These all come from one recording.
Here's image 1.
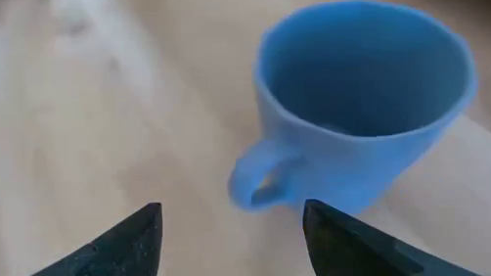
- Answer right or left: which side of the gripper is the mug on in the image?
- Right
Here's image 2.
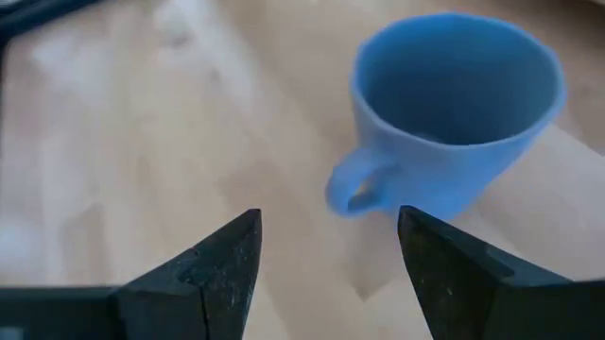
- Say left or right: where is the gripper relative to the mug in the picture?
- Left
